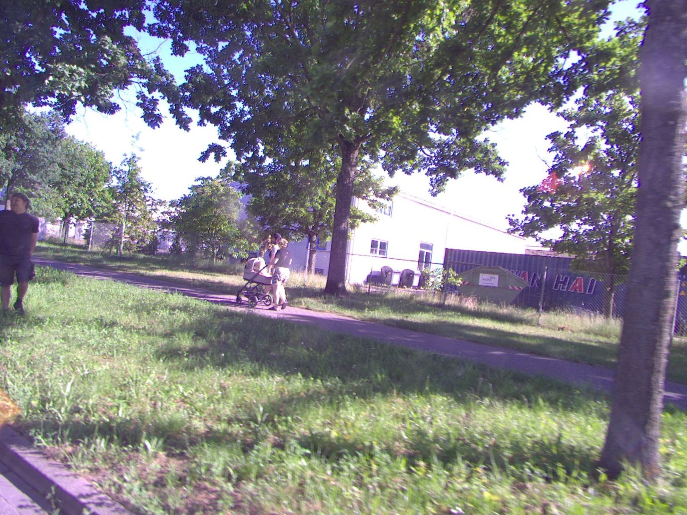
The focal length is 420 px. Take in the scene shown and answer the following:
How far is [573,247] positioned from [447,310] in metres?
4.37

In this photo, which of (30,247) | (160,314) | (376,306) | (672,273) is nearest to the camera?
(672,273)

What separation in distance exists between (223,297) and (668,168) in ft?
33.0

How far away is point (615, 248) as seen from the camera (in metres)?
13.9

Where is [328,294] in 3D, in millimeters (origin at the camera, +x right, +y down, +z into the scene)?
(-477, 1098, 12929)

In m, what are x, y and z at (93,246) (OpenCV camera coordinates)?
(-15.56, -0.67, 26.04)

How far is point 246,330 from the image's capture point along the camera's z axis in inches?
276

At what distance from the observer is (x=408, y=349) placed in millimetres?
6539

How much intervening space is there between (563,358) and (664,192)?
18.6ft

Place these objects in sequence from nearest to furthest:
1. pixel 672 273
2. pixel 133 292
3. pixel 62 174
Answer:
1. pixel 672 273
2. pixel 133 292
3. pixel 62 174

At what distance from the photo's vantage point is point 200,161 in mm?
14797

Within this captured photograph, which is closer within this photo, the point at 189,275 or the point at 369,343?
the point at 369,343

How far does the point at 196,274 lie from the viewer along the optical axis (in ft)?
58.3

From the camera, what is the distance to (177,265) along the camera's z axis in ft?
68.2

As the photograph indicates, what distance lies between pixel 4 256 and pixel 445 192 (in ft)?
41.8

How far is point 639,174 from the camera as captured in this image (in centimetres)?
310

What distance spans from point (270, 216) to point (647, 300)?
18.1m

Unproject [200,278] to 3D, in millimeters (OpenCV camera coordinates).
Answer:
(-5294, 771, 15563)

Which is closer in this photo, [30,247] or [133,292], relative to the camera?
[30,247]

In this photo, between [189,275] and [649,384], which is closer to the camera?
[649,384]

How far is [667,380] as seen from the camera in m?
2.98

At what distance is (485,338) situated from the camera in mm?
8961

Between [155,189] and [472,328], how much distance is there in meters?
16.1
